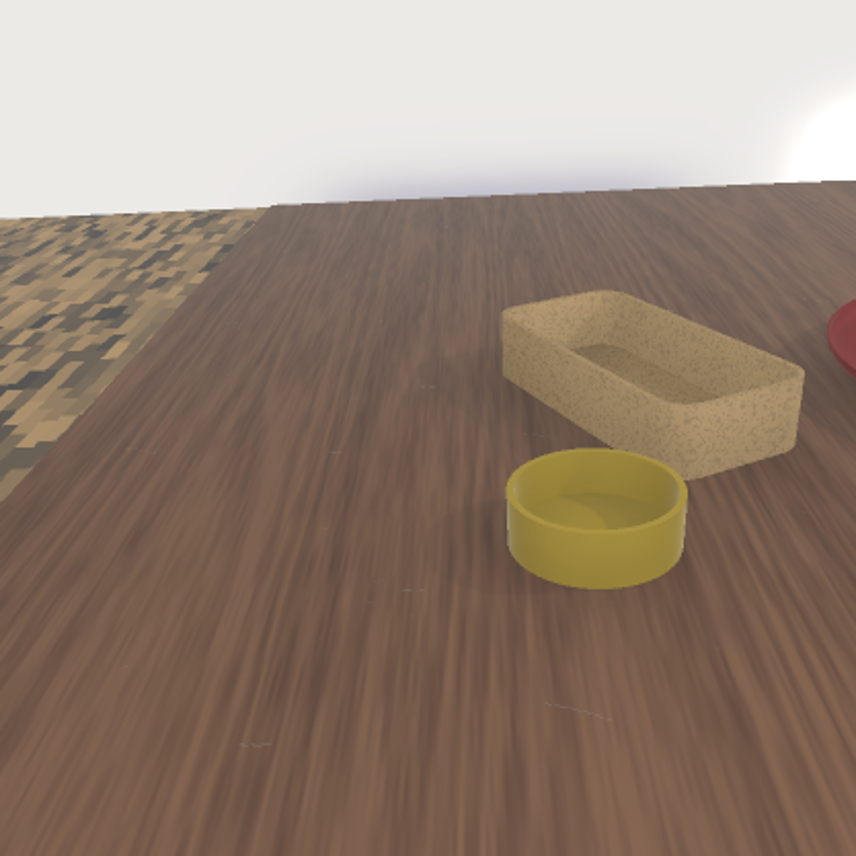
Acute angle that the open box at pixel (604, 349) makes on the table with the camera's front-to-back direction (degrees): 23°
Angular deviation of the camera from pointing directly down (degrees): 65°
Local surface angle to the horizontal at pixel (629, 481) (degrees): 90°
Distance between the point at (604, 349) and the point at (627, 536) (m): 0.22 m
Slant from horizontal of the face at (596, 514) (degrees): 0°
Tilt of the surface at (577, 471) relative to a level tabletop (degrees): 90°
